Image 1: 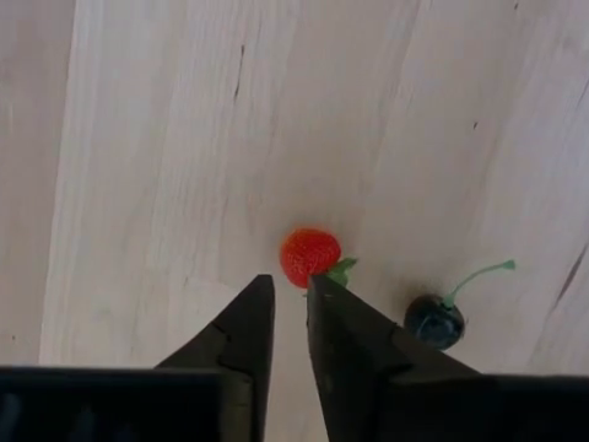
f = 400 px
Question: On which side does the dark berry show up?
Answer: right

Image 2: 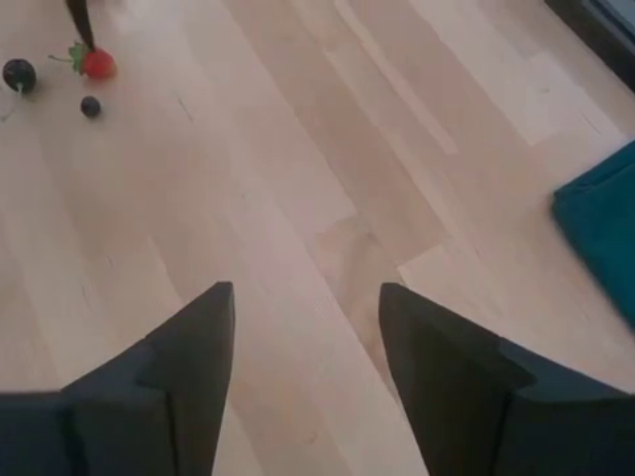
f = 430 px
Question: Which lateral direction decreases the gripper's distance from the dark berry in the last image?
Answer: left

